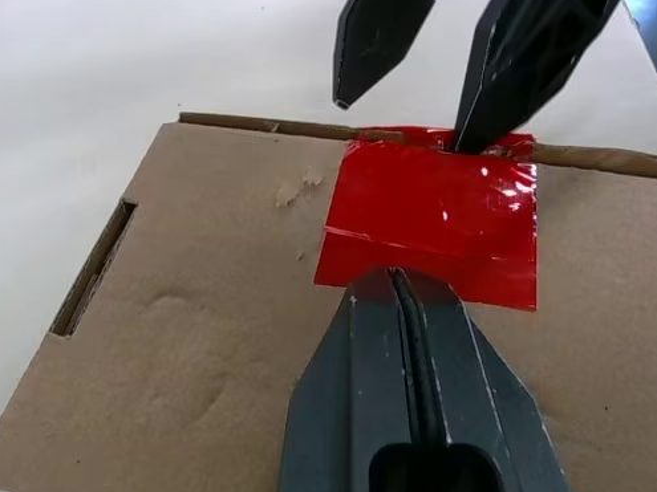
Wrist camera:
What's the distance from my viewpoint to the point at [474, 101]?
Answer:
~0.128m
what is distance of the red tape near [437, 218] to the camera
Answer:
~0.115m
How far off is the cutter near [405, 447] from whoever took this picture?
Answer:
no cutter visible
